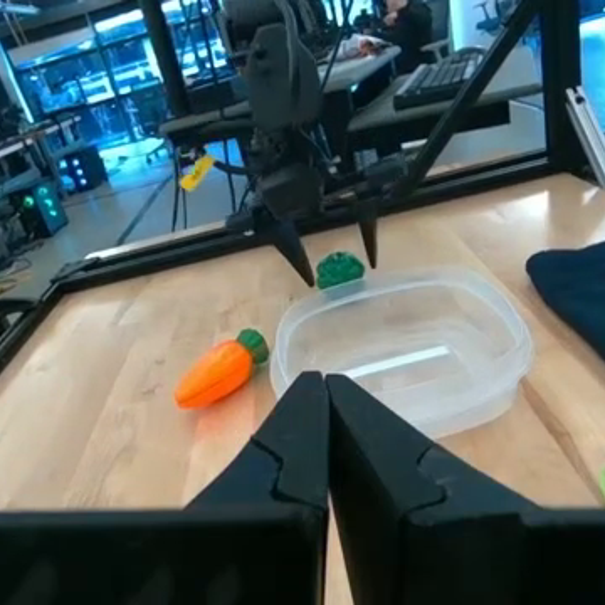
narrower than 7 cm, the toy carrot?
Yep.
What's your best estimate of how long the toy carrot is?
~8.9 cm.
